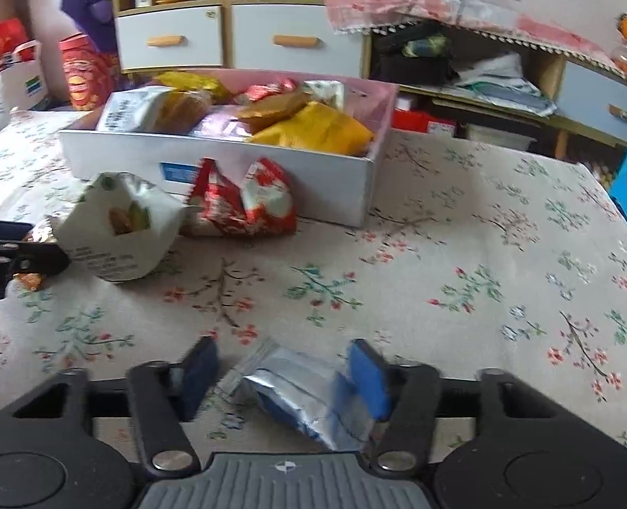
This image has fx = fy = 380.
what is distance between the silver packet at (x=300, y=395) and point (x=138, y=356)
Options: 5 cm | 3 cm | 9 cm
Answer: 9 cm
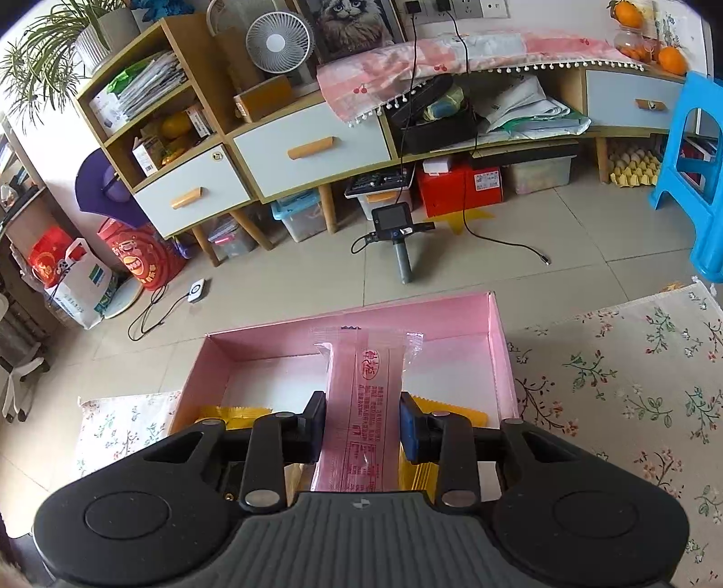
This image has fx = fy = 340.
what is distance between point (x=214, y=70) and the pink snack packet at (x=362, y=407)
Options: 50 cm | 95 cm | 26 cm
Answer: 95 cm
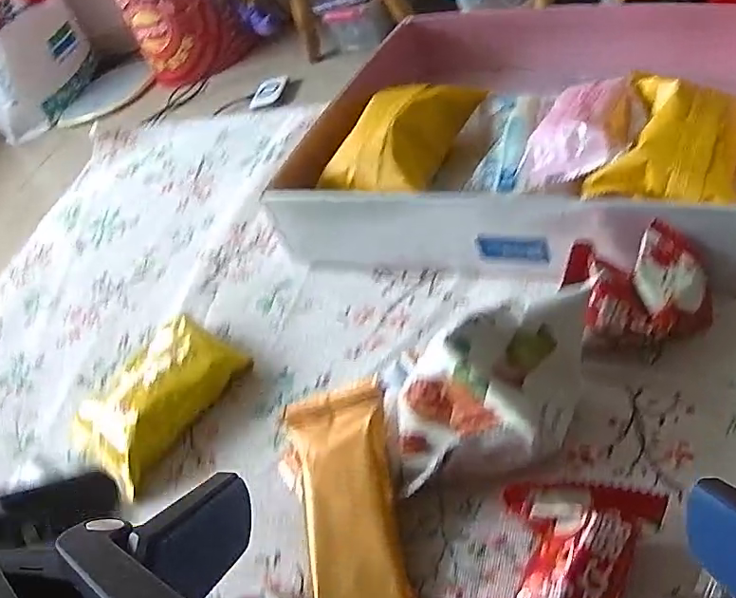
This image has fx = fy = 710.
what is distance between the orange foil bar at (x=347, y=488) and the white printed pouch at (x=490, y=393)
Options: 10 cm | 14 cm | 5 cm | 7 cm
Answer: 7 cm
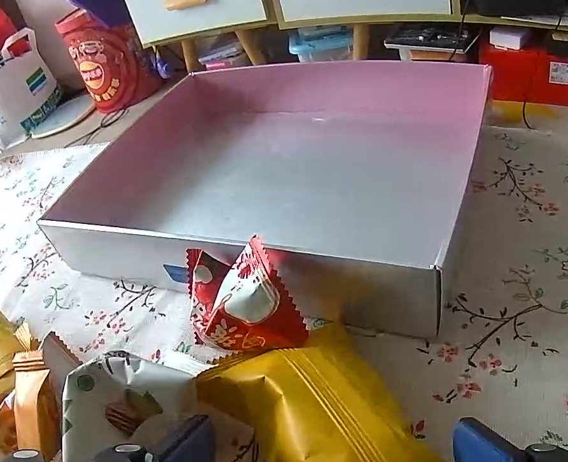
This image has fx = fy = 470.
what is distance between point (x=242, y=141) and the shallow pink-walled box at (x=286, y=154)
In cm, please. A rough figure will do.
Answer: 5 cm
